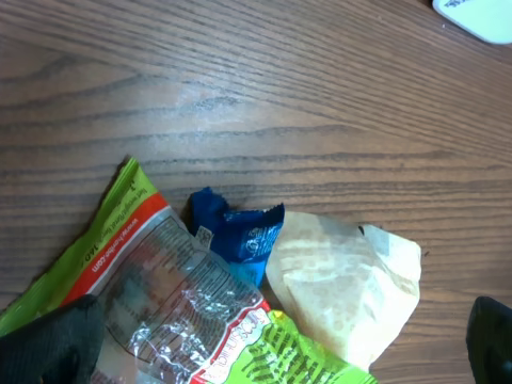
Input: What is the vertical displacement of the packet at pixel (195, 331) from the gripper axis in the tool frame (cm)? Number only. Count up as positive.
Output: -5.7
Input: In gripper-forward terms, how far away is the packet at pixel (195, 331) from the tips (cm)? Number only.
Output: 4.6
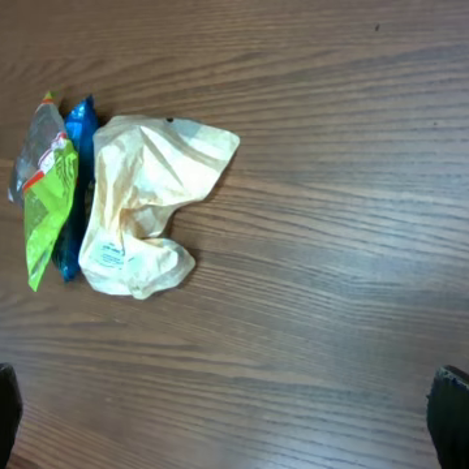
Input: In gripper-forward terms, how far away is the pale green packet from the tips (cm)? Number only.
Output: 31.8
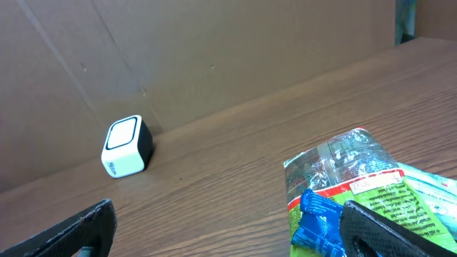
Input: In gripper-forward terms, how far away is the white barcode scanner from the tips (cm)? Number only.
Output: 35.4
